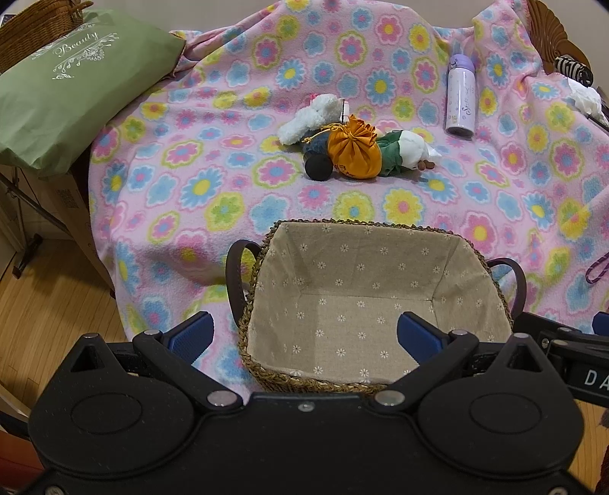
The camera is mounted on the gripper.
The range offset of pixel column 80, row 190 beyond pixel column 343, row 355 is 104 millimeters.
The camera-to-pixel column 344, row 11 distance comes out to 429 millimeters.
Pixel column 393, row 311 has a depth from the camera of 326 millimeters.
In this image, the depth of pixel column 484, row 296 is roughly 249 millimeters.
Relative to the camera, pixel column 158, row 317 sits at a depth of 333 millimeters.
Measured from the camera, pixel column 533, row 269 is 283 millimeters away.
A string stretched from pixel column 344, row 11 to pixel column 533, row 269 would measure 577 millimeters.
